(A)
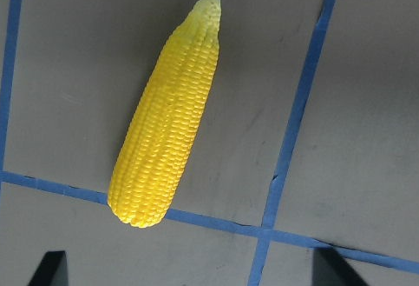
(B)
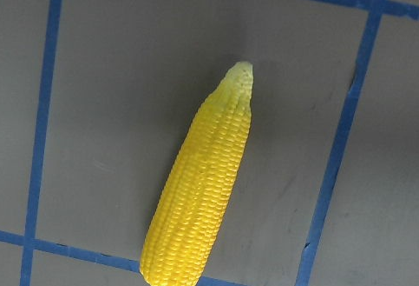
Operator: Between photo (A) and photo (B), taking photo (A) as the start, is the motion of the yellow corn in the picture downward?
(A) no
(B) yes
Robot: B
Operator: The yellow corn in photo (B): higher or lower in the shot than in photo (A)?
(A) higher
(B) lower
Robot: B
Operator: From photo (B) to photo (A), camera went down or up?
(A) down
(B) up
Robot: A
